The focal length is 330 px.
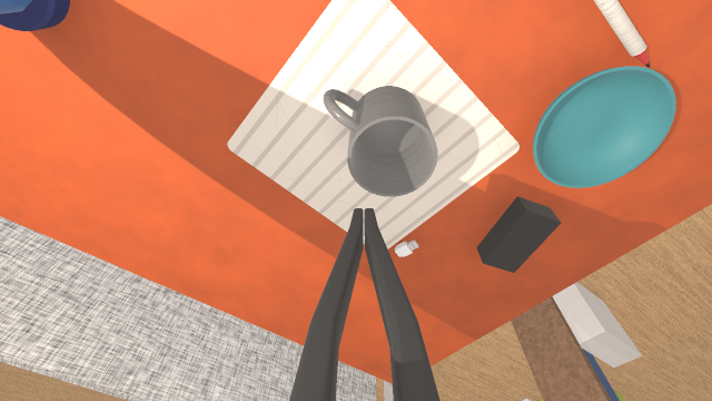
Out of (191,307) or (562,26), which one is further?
(191,307)

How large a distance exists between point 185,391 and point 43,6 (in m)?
0.527

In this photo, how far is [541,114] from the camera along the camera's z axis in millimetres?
351

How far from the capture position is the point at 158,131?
0.375 m

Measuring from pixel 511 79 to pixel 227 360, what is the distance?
2.039ft

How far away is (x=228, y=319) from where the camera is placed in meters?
0.646

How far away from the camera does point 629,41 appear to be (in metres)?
0.299

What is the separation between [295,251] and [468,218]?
244mm

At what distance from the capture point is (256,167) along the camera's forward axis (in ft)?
1.302

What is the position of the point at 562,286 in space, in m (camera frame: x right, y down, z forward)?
(0.314, 0.131, 0.502)

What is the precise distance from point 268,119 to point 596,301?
6.398 ft

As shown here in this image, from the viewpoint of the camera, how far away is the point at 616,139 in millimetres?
356

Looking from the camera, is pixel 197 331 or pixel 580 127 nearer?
pixel 580 127

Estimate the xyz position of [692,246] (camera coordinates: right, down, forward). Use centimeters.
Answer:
(156.6, 21.5, 153.3)

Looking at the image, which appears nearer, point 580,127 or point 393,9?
point 393,9

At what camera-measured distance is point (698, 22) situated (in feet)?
0.980

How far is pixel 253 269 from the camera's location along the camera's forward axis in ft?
1.636
